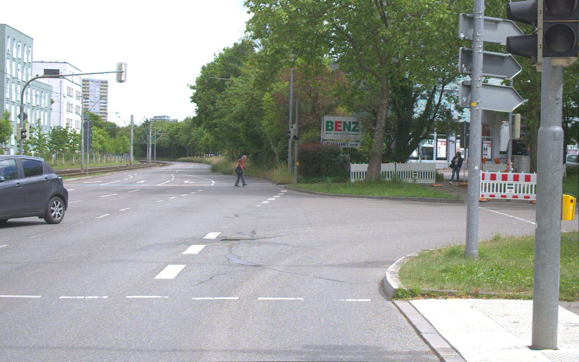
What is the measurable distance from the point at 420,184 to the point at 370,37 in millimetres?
9332

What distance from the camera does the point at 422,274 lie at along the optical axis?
1212 cm

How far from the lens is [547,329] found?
934cm

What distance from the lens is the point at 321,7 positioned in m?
43.0

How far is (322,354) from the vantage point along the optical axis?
323 inches

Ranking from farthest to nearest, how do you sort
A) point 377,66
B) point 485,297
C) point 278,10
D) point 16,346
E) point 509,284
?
point 377,66 → point 278,10 → point 509,284 → point 485,297 → point 16,346

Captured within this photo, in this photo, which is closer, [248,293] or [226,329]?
[226,329]

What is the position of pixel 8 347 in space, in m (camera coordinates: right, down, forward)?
(-2.26, 1.37, 8.38)

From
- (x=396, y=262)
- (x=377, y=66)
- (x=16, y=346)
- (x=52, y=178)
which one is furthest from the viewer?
(x=377, y=66)

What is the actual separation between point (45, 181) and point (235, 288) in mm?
10786

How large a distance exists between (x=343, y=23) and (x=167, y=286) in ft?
105

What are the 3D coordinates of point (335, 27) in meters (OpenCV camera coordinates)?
(1.96, -6.06, 42.07)

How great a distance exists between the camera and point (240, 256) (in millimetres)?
15614

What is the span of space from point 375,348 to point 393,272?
5.43 metres

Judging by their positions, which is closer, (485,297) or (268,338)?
(268,338)

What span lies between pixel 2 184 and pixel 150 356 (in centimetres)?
1357

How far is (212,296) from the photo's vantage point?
11452 millimetres

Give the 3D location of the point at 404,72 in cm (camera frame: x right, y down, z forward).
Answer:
(559, -496, 4939)

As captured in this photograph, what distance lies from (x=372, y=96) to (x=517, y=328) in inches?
1638

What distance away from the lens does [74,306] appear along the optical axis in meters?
10.5

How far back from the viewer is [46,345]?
845cm

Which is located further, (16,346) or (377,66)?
(377,66)

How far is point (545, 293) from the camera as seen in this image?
11.2 m
